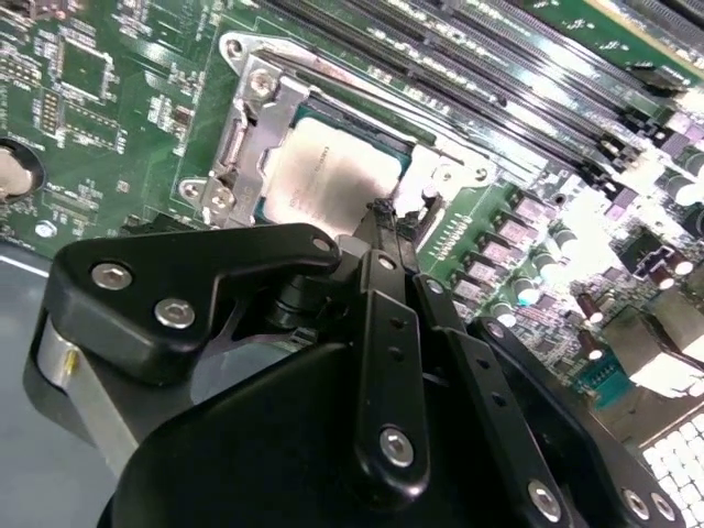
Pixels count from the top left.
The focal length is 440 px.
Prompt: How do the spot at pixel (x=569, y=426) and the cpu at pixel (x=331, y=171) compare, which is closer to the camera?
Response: The spot at pixel (x=569, y=426).

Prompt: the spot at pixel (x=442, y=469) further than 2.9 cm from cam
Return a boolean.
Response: True

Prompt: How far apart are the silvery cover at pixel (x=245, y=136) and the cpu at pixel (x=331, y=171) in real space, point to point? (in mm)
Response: 32 mm.

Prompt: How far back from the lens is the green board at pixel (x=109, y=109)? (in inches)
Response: 6.0 in.

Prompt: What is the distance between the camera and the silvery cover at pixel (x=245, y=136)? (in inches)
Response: 5.9 in.

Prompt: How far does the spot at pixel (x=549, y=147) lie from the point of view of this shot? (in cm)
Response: 14.9 cm.

